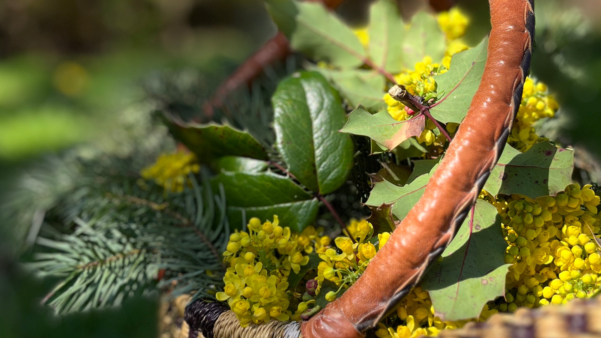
Answer this for the image: the yellow flower cluster at (553, 247) closer to the camera than the surface at (380, 62)?
=> yes
How far is the holly-shaped leaf at (312, 132) from me, looking through this camera?
=> 50.3 centimeters
If you stretched a string from the holly-shaped leaf at (312, 132) straight to the green mahonia leaf at (469, 267), how long would it be?
=> 13.0 centimeters
What's the depth to the green mahonia leaf at (469, 267)?
=> 41.4 centimeters
Estimate the camera's range to the leather wrapping on handle at (467, 138).
=> 39.5 centimeters
How much distance separates the camera from the surface at (277, 186)?
=> 49.5 centimeters
